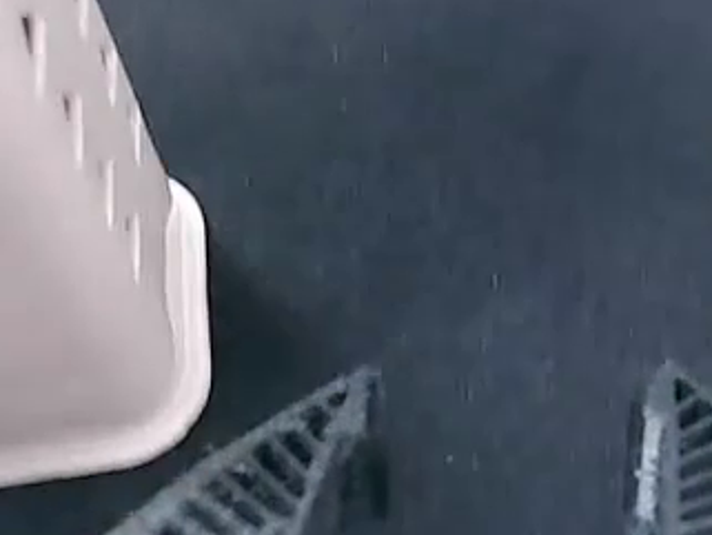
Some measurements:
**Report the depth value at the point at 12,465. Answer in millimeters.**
It's 193 millimeters away.

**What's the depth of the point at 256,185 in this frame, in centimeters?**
Somewhere near 22.0 centimeters.

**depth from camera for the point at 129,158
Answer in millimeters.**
The point at 129,158 sits about 174 millimeters away.

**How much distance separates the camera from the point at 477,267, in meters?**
The point at 477,267 sits about 0.203 meters away.

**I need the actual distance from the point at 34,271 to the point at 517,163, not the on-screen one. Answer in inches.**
The distance is about 4.2 inches.

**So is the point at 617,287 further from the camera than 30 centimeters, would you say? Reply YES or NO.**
NO

